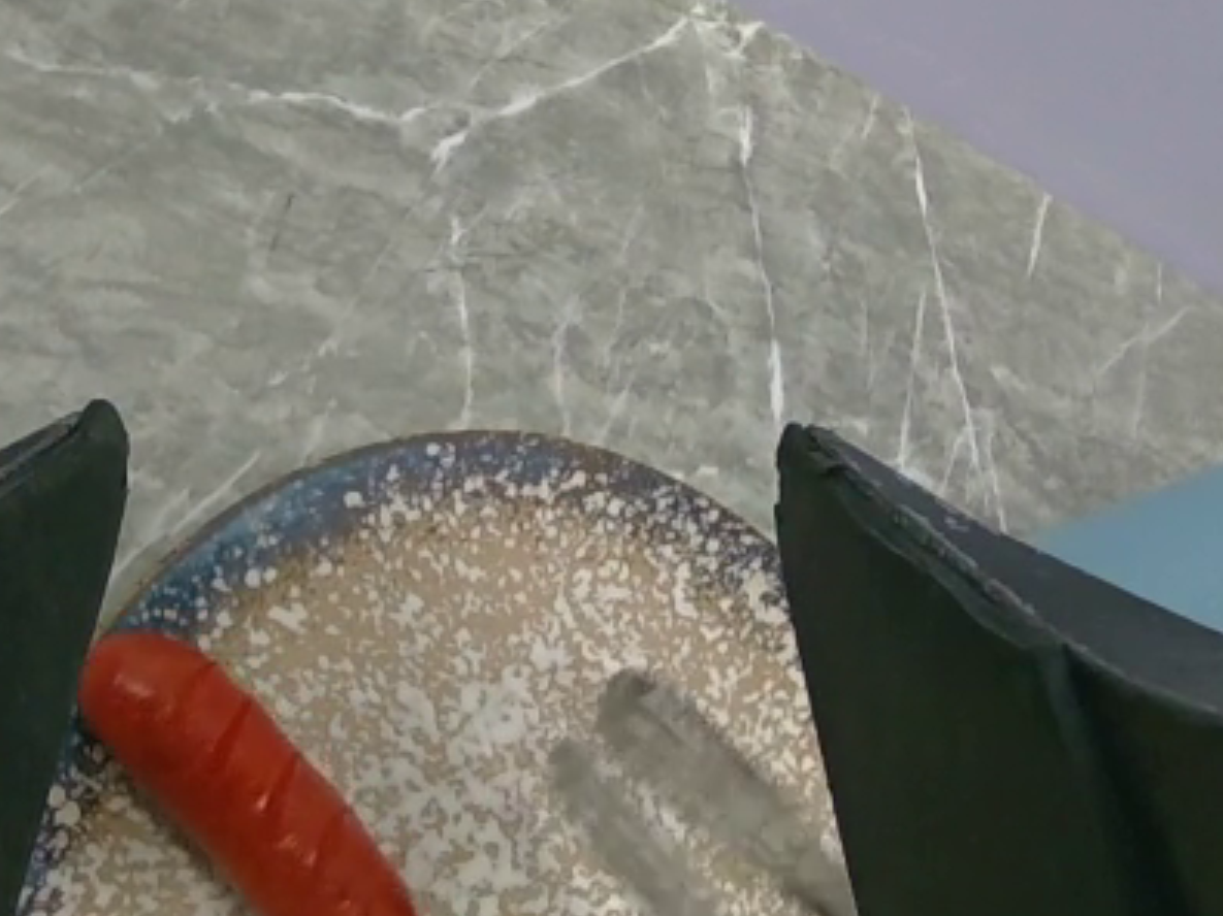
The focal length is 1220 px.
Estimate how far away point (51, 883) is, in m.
0.239
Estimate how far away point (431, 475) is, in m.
0.322
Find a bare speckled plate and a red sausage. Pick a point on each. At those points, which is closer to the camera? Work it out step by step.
Bare speckled plate: at (425, 601), depth ≈ 31.4 cm
Red sausage: at (184, 728), depth ≈ 24.5 cm
Depths: 24.5 < 31.4
Closer: red sausage
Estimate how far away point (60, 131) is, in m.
0.335
